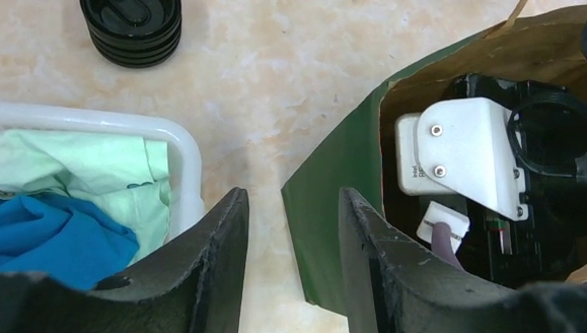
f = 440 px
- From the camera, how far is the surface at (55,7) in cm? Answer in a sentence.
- The surface at (55,7) lies at roughly 45.3 cm from the camera.
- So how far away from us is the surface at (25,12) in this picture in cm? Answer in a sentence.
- From the lens, the surface at (25,12) is about 44.7 cm away.
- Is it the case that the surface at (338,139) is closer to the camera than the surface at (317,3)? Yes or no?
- Yes
